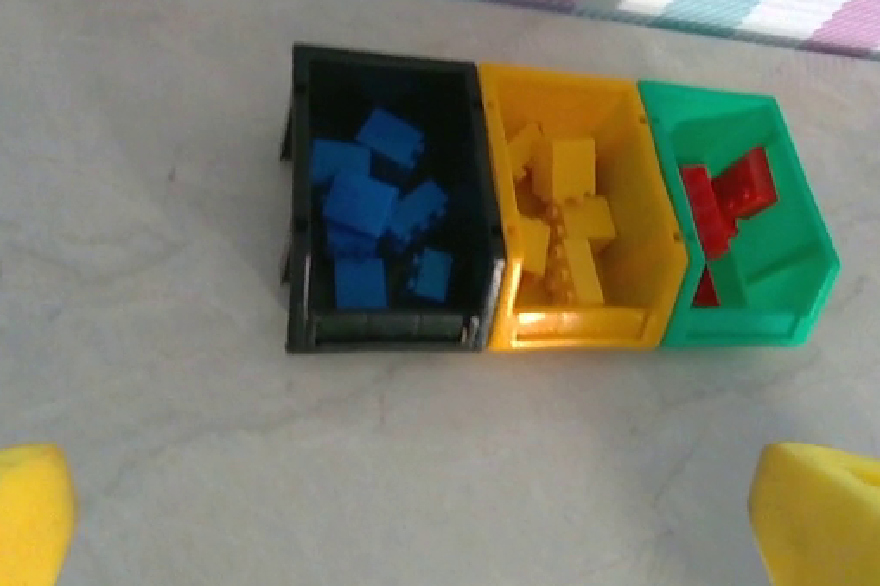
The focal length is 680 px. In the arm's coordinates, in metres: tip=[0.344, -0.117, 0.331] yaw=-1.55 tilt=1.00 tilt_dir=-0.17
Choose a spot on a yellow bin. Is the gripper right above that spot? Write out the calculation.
Yellow bin: pixel (533, 106)
Going straight down, the gripper lands at: (244, 575)
Gap right in the picture ≈ 0.163 m
Gap up in the picture ≈ 0.292 m
Picture right, in the arm's axes = (cos(yaw), sin(yaw)) = (cos(-1.55), sin(-1.55)) = (0.021, -1.000)
Picture up, in the arm's axes = (-sin(yaw), cos(yaw)) = (1.000, 0.021)
Move = gap right × picture right + gap up × picture up = 0.163 × (0.021, -1.000) + 0.292 × (1.000, 0.021) = (0.295, -0.157) m
Goal = tip + move = (0.344, -0.117) + (0.295, -0.157) = (0.639, -0.274) m
Distance to move = √(0.295² + (-0.157)²) = 0.334 m
Lined up (within 0.02 m)? 0.334 ≥ 0.02, so no
